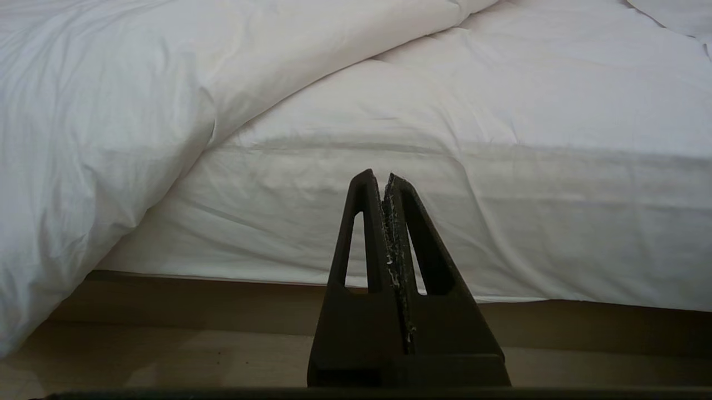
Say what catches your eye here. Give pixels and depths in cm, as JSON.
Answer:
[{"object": "bed", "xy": [501, 233], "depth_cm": 39.9}, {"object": "taut fitted sheet", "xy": [473, 105], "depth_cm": 38.2}]

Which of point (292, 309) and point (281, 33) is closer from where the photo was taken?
point (281, 33)

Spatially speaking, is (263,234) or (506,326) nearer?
(263,234)

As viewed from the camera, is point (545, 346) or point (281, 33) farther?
point (545, 346)

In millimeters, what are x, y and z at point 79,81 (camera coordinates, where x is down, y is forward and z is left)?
(-122, 364, 284)

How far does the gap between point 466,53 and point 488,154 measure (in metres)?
0.185

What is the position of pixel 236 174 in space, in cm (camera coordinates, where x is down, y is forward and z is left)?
(-2.9, 40.2, 13.5)

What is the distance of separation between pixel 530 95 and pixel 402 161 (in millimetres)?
162

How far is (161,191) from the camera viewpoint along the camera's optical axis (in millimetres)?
395

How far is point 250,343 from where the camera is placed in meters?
0.758

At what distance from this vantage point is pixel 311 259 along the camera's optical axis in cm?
46.7

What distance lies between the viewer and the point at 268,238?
0.452 m

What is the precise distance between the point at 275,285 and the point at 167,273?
0.632ft

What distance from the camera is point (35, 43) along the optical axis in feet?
1.312

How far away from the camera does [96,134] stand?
0.356 metres

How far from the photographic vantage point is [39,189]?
361 millimetres

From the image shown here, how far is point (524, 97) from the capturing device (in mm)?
390

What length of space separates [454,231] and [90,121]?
1.310 feet
